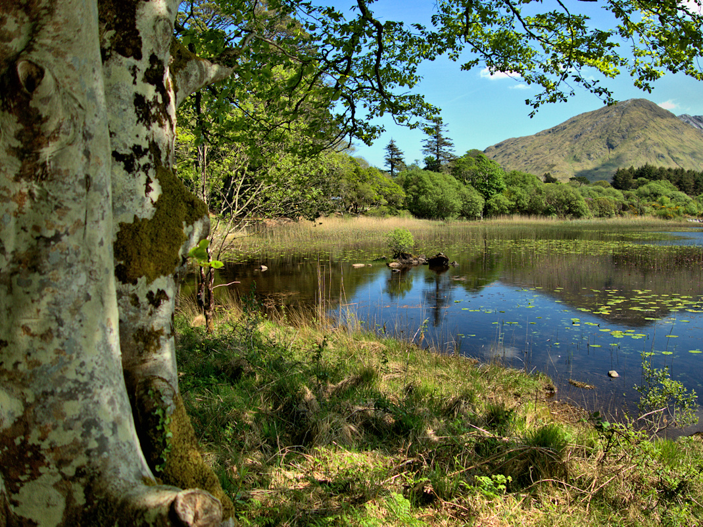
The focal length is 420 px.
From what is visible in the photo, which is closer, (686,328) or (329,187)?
(686,328)

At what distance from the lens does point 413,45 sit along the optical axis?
19.8ft

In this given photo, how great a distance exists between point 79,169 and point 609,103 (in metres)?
7.05

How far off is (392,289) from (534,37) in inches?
309

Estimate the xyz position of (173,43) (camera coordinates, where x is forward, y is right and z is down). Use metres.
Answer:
(2.28, -0.95, -1.19)

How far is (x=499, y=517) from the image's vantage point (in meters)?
2.42

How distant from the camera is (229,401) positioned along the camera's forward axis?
12.3 ft

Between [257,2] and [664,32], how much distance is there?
4.95 m

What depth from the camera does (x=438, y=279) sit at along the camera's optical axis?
1405 cm

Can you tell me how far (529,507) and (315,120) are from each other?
4599 mm

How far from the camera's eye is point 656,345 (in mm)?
7200

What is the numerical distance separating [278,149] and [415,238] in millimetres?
20329

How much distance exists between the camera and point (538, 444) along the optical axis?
10.0ft

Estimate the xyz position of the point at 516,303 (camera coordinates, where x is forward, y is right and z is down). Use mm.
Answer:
(10561, 4232, 1020)

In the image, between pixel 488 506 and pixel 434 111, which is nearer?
pixel 488 506

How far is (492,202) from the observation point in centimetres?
5281

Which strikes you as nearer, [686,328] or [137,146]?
[137,146]

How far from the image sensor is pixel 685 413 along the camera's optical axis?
15.1 ft

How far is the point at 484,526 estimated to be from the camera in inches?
92.1

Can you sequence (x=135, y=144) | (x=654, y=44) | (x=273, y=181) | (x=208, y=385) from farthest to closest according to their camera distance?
(x=273, y=181), (x=654, y=44), (x=208, y=385), (x=135, y=144)

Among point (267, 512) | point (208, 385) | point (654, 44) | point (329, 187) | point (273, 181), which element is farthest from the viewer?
point (329, 187)

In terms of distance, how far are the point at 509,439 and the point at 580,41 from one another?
5646mm

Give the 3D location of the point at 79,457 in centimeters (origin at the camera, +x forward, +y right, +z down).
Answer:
(133, -84, 60)
